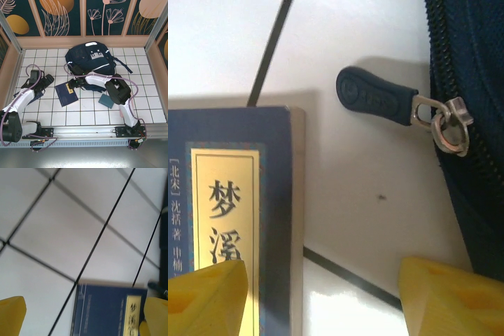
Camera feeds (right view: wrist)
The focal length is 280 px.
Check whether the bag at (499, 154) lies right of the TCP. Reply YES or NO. YES
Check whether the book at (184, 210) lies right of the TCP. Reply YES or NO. NO
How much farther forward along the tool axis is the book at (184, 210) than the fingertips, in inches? 0.8 in
